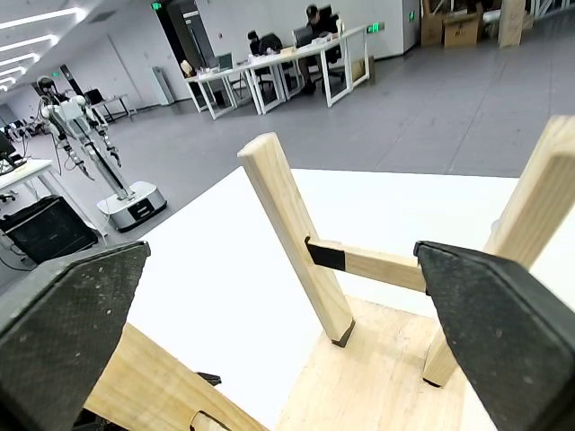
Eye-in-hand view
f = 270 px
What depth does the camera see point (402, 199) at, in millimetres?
487 millimetres
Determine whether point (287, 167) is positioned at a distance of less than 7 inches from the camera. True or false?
false
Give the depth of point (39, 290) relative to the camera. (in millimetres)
58 millimetres
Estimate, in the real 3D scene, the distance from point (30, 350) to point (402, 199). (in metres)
0.513 metres
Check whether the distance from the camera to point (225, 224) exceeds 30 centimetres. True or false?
true
